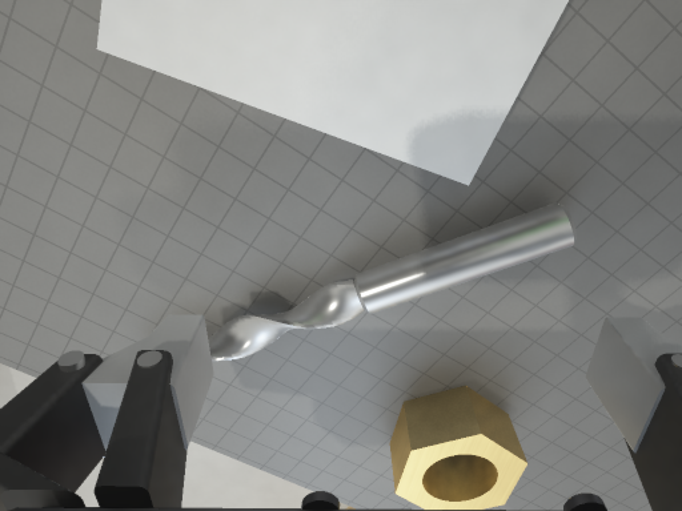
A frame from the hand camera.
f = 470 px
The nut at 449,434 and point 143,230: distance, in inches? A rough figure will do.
4in.

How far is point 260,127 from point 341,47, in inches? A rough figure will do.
1in.

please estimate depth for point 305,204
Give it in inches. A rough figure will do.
5in.

